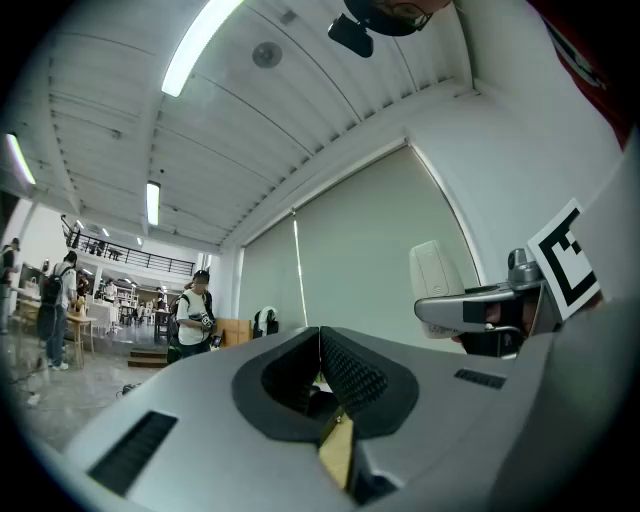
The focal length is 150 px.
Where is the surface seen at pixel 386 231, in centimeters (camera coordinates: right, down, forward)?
(67.6, -24.8, 148.4)

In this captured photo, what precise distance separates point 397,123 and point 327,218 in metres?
1.490

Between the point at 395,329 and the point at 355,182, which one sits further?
the point at 355,182

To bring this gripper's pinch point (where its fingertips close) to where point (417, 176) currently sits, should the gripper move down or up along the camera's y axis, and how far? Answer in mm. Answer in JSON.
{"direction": "up", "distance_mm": 906}

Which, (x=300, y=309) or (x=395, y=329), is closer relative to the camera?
(x=395, y=329)

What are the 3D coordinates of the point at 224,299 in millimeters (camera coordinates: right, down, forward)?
(-2283, 1044, 3147)

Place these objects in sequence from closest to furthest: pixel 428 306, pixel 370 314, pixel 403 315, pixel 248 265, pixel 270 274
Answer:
1. pixel 428 306
2. pixel 403 315
3. pixel 370 314
4. pixel 270 274
5. pixel 248 265

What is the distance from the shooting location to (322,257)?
1923mm

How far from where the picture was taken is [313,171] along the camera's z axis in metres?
1.976

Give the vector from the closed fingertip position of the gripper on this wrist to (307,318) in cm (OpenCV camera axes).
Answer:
(-18.5, 76.4, 175.3)

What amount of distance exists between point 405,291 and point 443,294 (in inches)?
51.77

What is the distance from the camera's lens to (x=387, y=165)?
1.612 meters

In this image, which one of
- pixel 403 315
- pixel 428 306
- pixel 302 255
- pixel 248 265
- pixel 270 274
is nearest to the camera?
pixel 428 306

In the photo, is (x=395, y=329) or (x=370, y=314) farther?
(x=370, y=314)

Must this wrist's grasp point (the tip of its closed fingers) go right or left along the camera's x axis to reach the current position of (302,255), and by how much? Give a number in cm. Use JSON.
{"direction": "left", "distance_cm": 27.6}

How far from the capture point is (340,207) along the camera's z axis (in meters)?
1.923

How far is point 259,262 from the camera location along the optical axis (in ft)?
9.315

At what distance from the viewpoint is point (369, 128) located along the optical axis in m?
1.475

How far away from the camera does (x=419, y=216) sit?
1298 mm

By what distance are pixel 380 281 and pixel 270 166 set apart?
2.165 m

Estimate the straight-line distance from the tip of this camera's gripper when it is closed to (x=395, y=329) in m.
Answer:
1.447

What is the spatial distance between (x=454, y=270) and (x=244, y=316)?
3340 millimetres

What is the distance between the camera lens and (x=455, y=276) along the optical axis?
0.458ft

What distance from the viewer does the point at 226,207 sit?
2646mm

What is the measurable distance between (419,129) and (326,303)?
2217 mm

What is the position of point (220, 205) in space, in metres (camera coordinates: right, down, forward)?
(-1.961, -0.975, 2.554)

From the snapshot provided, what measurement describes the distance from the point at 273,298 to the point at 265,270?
57.1 centimetres
